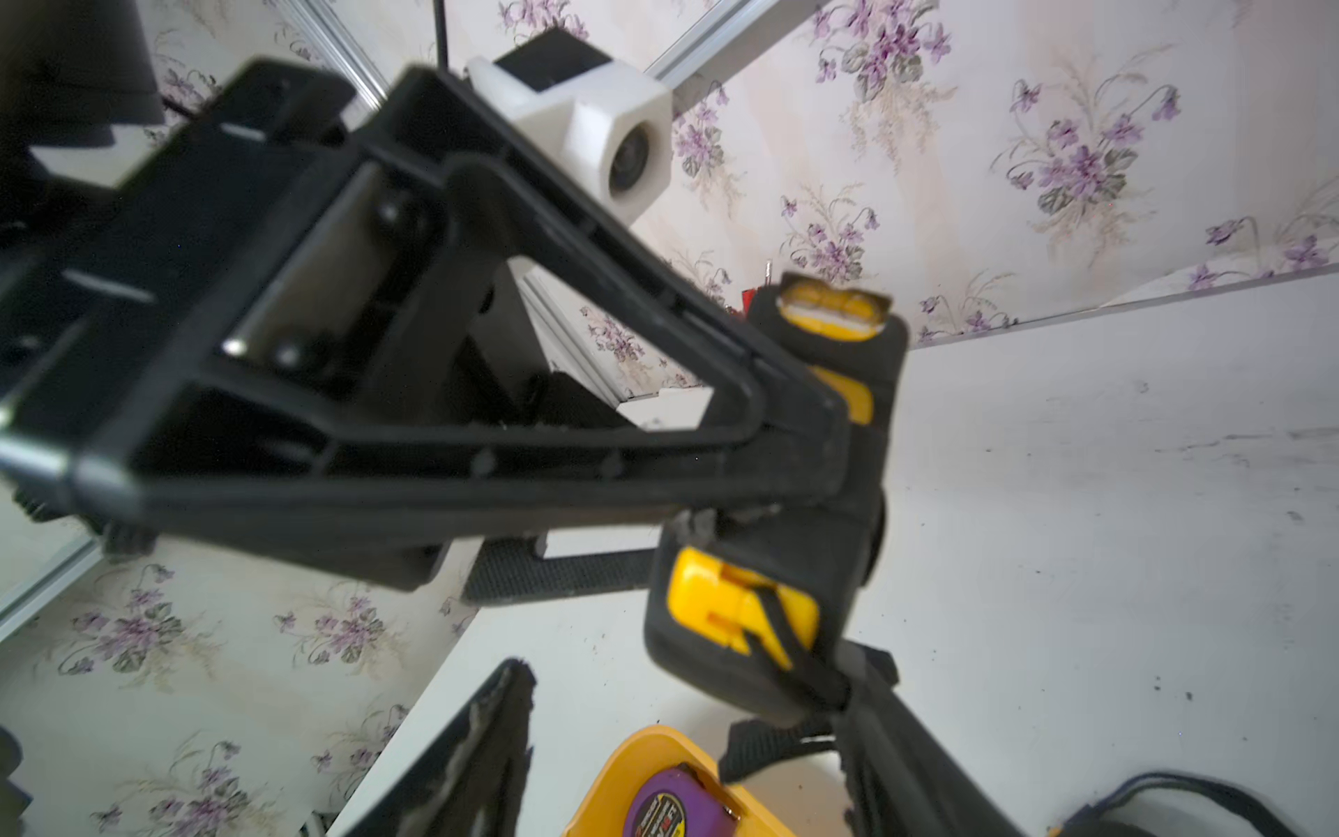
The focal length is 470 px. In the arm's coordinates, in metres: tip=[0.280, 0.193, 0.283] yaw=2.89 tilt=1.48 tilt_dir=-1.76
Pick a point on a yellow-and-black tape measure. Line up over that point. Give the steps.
Yellow-and-black tape measure: pixel (759, 631)
Spot straight below the gripper: (677, 684)
Offset right in the picture ≈ 0.027 m
Offset up in the picture ≈ -0.010 m (measured parallel to the ground, though from here the point appears above the landing spot)
Picture right, in the arm's axes = (cos(yaw), sin(yaw)) = (cos(2.89), sin(2.89)) = (-0.969, 0.249)
Picture up, in the arm's axes = (-sin(yaw), cos(yaw)) = (-0.249, -0.969)
Move = offset right * picture right + offset up * picture up = 0.027 * (-0.969, 0.249) + (-0.010) * (-0.249, -0.969) = (-0.024, 0.016) m
New position = tip + move = (0.280, 0.193) + (-0.024, 0.016) = (0.256, 0.209) m
Length of the move = sqrt((-0.024)^2 + 0.016^2) = 0.029 m
Lined up already (within 0.02 m)? 0.029 >= 0.02, so no
